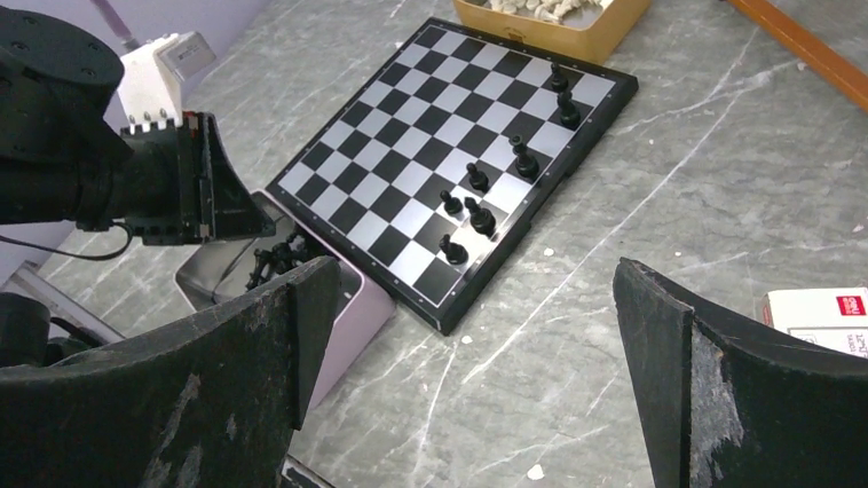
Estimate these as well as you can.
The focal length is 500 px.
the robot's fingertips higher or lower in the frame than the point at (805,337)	Higher.
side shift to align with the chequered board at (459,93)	3.1 centimeters left.
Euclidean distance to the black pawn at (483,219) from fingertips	26.1 centimeters.
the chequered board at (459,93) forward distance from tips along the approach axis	33.8 centimeters.
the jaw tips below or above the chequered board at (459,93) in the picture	Below.
